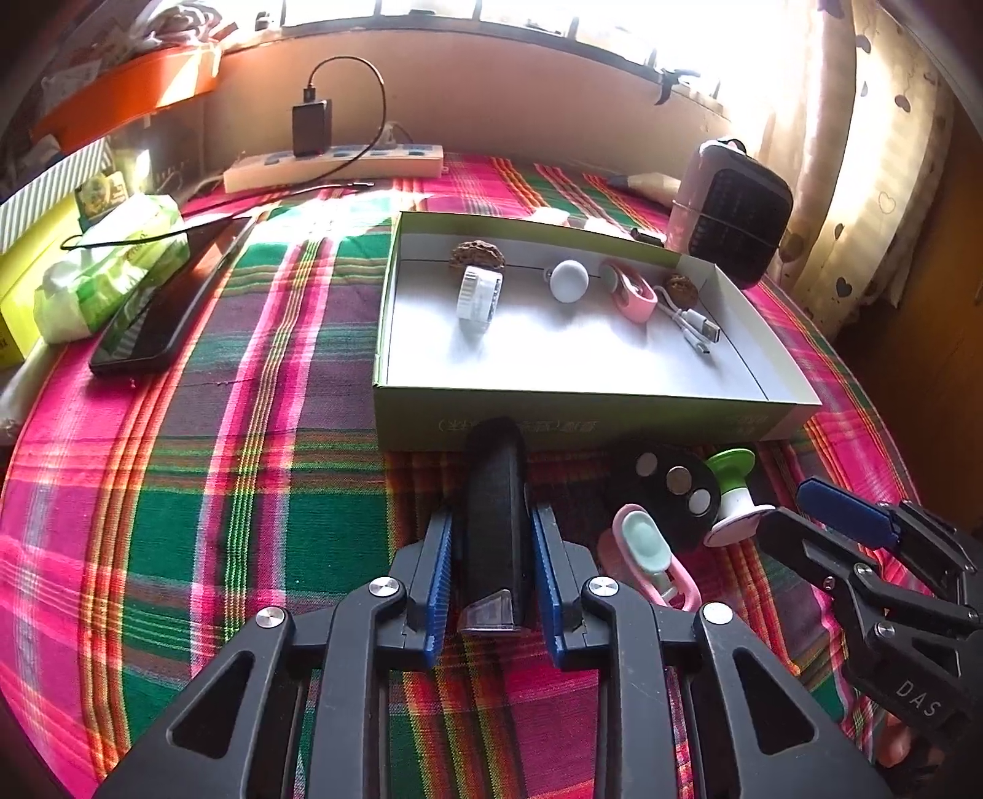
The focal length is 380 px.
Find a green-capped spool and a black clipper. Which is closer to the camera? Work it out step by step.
Green-capped spool: at (733, 492), depth ≈ 13.0 cm
Black clipper: at (494, 511), depth ≈ 10.8 cm
Depths: 10.8 < 13.0
Closer to the camera: black clipper
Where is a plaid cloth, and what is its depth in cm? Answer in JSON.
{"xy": [246, 492], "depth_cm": 11.9}
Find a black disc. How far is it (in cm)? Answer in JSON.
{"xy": [672, 492], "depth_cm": 12.7}
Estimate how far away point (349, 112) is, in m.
0.373
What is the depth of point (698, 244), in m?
0.275
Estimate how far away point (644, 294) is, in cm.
22.6
